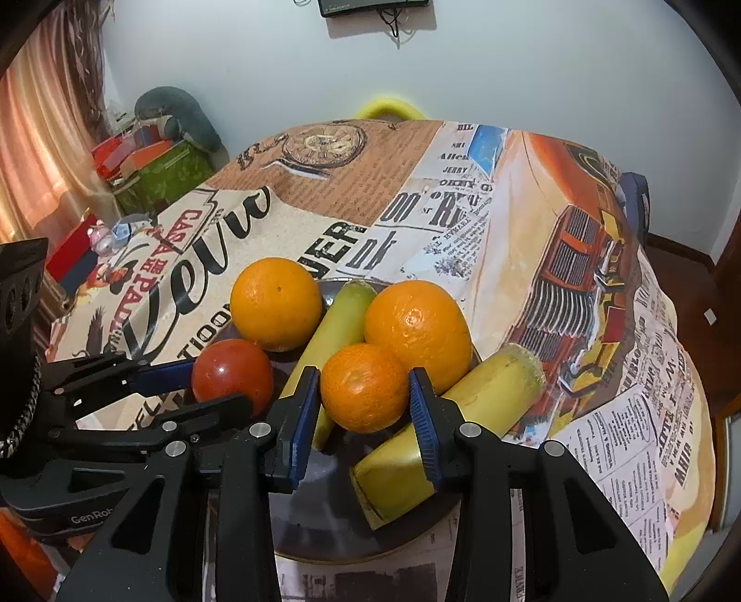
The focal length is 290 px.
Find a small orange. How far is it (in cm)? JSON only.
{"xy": [364, 383], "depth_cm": 9.8}
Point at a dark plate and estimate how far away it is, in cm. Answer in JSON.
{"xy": [320, 523], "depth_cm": 11.9}
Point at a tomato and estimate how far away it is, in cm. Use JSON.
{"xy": [230, 366], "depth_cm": 14.0}
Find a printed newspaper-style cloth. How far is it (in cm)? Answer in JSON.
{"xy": [513, 220], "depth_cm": 24.1}
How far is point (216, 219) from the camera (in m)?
0.337
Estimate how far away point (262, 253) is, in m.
0.292
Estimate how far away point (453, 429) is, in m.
0.078
